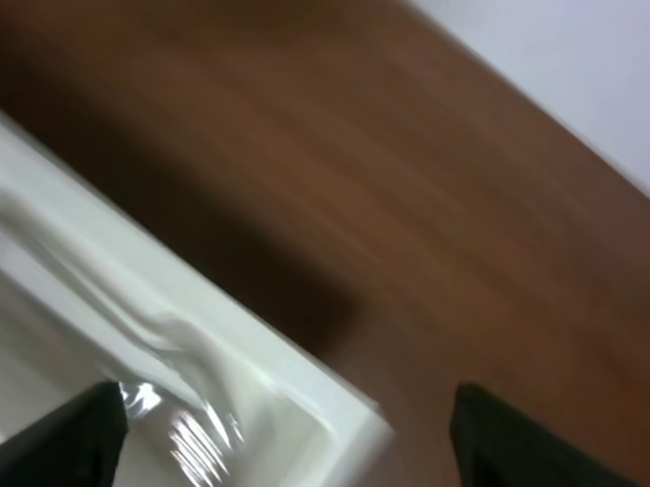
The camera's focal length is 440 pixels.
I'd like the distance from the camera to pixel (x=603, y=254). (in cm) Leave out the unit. 29.7
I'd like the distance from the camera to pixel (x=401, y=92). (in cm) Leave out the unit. 27.9
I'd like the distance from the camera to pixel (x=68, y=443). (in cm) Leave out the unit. 6.8
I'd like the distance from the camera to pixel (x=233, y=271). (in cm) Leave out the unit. 25.7
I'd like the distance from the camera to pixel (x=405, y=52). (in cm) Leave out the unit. 28.1
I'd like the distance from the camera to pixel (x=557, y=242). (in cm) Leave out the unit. 29.2
